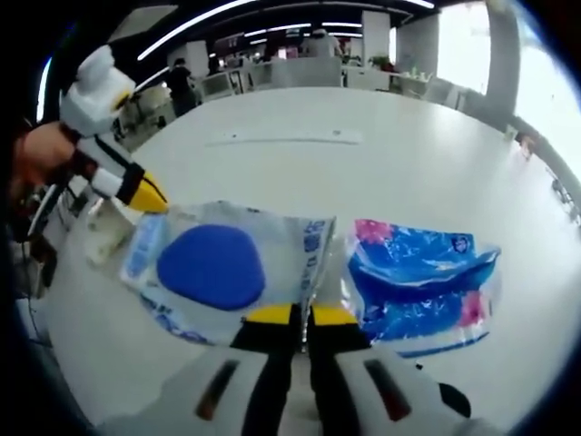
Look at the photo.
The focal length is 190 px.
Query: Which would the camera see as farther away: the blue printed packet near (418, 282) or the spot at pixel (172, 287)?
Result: the spot at pixel (172, 287)
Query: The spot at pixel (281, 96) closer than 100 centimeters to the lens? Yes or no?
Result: yes
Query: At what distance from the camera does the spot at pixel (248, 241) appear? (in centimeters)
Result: 15.5 centimeters
